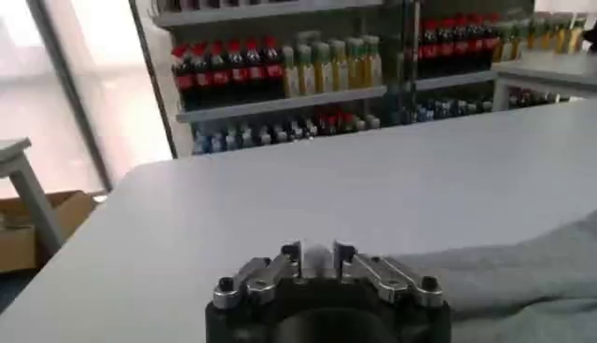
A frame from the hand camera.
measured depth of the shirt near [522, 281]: 0.23 m
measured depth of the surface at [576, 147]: 0.44 m
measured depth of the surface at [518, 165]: 0.41 m
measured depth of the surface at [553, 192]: 0.35 m
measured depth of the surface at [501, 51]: 1.37 m
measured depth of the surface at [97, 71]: 1.68 m
